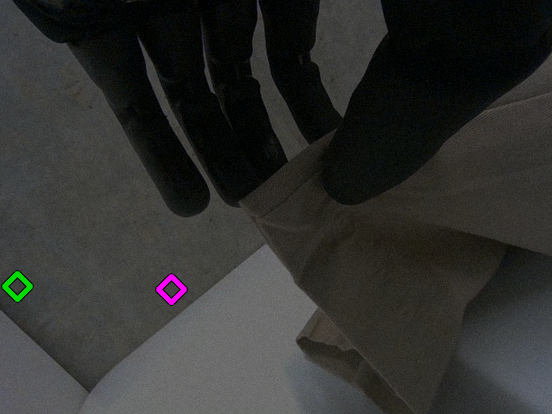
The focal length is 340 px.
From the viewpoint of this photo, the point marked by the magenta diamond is 619 mm away.
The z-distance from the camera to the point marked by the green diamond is 566 mm.
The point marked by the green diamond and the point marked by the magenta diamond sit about 250 mm from each other.
